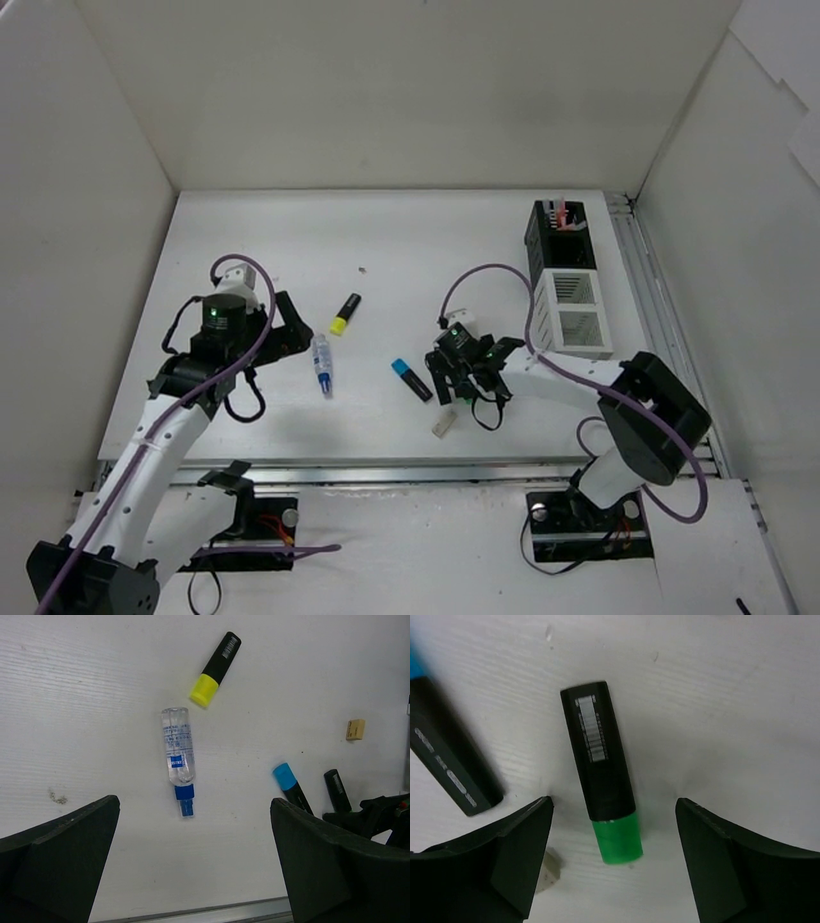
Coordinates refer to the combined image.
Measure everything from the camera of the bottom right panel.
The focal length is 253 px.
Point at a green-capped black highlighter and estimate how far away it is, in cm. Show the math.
Location: (602, 784)
Edge pixels: (582, 684), (624, 863)
Size in pixels = sqrt((624 - 582)^2 + (863 - 684)^2) = 184 px
Actual size ≈ 10.1 cm
Depth = focal length * actual size / size in pixels = 253 * 10.1 / 184 = 13.9 cm
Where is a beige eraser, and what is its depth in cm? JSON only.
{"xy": [547, 872], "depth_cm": 15.4}
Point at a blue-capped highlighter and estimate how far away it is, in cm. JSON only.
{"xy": [445, 760], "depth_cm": 12.3}
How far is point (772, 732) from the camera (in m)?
0.140
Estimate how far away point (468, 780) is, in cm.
12.8
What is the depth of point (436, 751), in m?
0.121
